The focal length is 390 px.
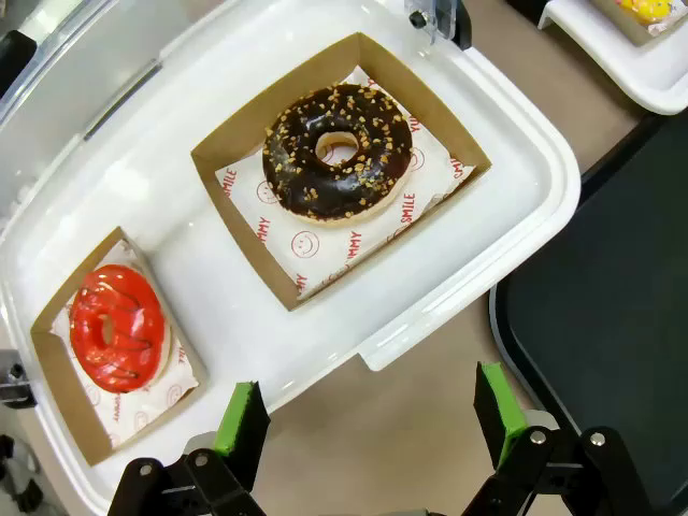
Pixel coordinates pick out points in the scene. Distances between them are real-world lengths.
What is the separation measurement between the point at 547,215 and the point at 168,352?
0.26 metres

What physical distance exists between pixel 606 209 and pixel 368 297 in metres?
0.18

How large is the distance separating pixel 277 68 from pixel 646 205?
0.970ft

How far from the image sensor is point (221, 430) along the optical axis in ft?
0.35

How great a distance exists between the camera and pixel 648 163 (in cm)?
22.1

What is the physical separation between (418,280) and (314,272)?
0.07 meters

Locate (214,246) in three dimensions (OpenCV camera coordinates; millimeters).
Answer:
(-91, -12, 264)

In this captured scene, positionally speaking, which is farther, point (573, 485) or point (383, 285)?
point (383, 285)

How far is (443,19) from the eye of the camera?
0.20 m

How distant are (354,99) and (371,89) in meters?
0.01

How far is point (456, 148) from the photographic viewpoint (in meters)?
0.23

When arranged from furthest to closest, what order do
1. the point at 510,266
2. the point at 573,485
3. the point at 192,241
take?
1. the point at 192,241
2. the point at 510,266
3. the point at 573,485

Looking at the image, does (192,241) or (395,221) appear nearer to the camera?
(395,221)

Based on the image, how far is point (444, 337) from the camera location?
0.23 m

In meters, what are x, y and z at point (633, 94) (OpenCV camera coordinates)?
(0.211, -0.124, 0.208)

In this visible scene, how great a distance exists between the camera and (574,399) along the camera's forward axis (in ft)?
0.71

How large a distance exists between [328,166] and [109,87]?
0.21 metres

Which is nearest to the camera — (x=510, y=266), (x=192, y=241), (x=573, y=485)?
(x=573, y=485)

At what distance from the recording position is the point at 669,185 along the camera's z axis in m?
0.22

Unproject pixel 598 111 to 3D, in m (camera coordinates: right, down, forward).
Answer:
(0.191, -0.114, 0.233)

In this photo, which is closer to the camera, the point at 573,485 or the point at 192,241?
the point at 573,485

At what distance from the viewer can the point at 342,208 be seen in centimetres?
21.8

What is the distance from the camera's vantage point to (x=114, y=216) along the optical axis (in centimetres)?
28.5
